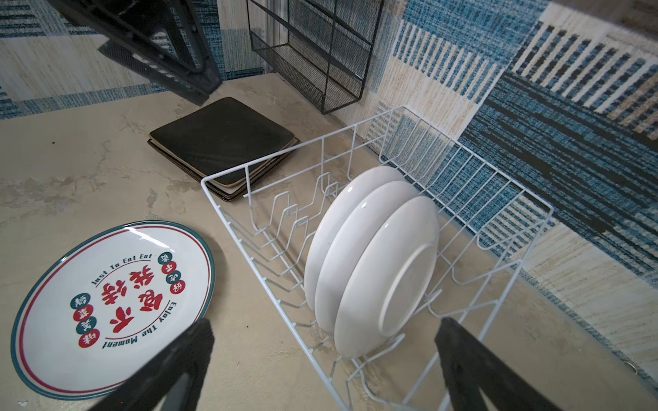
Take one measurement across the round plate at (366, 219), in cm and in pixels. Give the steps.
Real size ≈ 15.7 cm
Edge pixels: (316, 314), (397, 181)
Apparent size = √((397 - 316)² + (314 - 181)²) = 156 px
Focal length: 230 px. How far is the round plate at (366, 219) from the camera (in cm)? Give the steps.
Depth = focal length × real size / apparent size = 230 × 15.7 / 156 = 23.1 cm
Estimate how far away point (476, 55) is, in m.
0.390
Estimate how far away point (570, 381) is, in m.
0.335
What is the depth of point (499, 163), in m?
0.423
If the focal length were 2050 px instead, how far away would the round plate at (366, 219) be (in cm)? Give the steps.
Depth = focal length × real size / apparent size = 2050 × 15.7 / 156 = 206.3 cm
